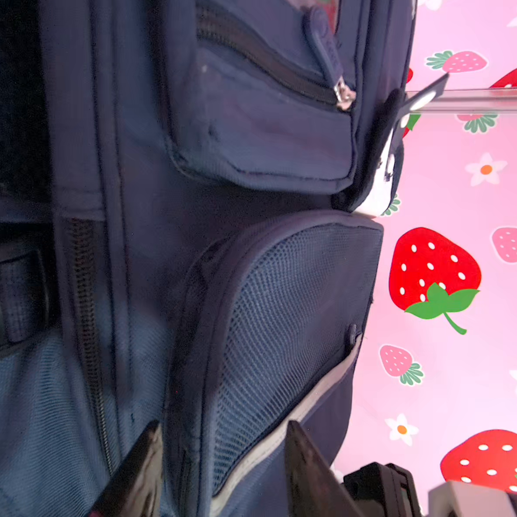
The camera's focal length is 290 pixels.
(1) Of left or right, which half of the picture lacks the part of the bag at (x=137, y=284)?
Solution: Right.
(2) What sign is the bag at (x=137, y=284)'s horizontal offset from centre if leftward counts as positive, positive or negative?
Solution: Positive.
